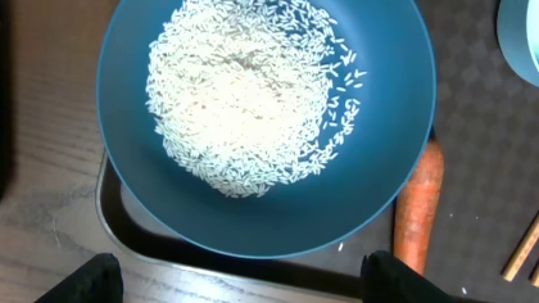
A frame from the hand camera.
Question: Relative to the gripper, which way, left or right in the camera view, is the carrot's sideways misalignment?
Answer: right

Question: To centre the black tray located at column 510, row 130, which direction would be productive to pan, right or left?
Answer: right

